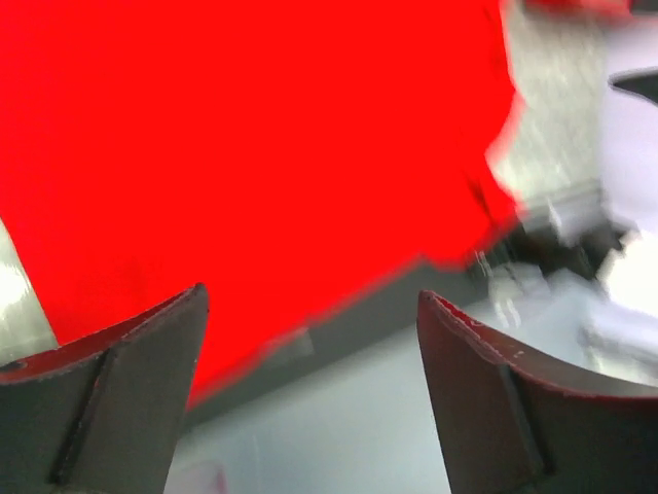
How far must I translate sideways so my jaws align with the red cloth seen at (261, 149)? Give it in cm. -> Left: 5.6 cm.
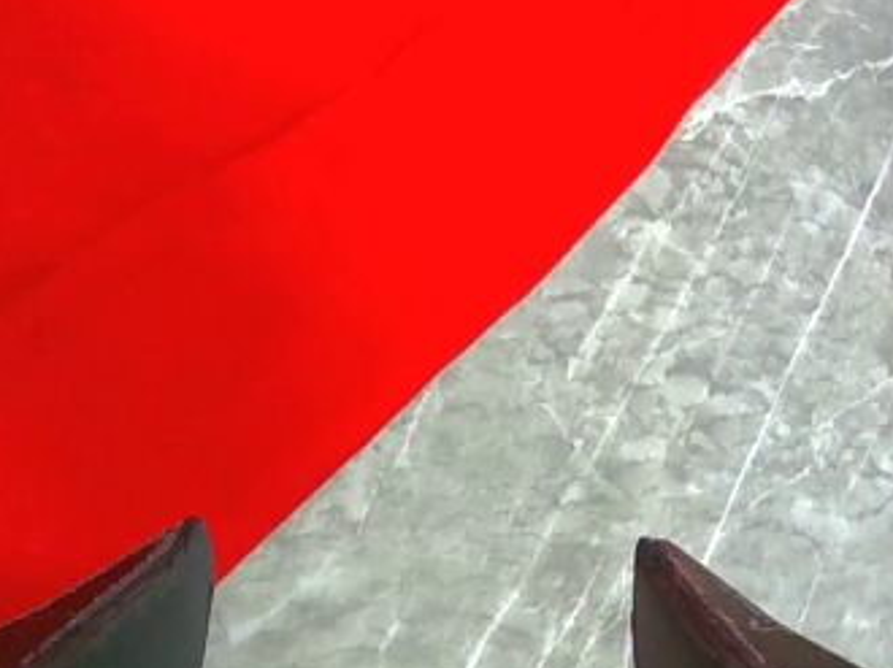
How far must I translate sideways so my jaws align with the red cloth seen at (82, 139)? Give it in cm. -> Left: 9.2 cm.
